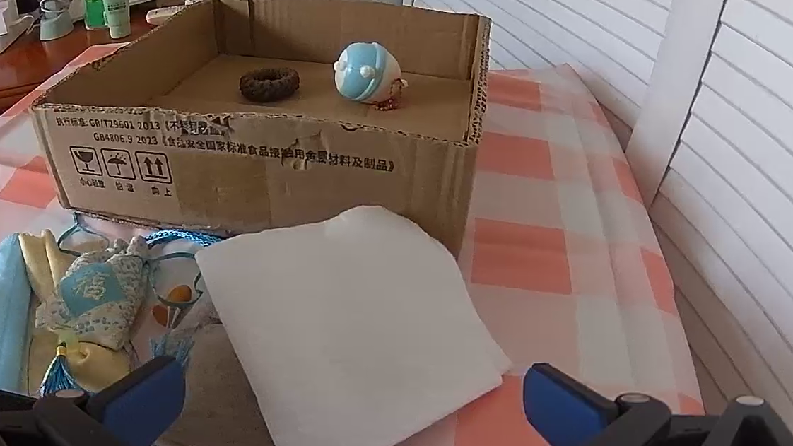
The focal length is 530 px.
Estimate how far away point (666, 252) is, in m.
0.38
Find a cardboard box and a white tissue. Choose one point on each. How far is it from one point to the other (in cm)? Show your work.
Cardboard box: pixel (152, 134), depth ≈ 25.4 cm
White tissue: pixel (360, 338), depth ≈ 19.8 cm
Gap across the image ≈ 14.1 cm
Depth gap = 25.4 − 19.8 = 5.6 cm
Straight-line distance = √(gap across the image² + depth gap²) = √(14.1² + 5.6²) = 15.2 cm
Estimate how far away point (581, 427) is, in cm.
10.6
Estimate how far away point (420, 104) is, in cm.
40.2
